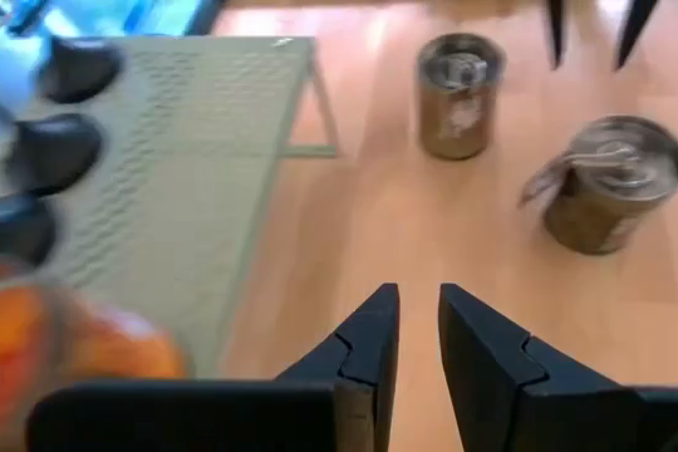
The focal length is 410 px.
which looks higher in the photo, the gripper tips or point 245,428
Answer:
In the photo, the gripper tips appear higher than point 245,428.
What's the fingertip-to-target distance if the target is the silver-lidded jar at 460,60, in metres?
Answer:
Close to 0.294 metres.
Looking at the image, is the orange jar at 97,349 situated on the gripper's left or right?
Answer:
left
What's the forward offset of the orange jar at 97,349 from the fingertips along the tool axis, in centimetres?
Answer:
Roughly 2.4 centimetres ahead of the tips.
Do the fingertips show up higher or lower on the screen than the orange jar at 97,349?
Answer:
The fingertips are higher in the picture.
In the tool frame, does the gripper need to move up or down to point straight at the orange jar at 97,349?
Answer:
Move the gripper down.
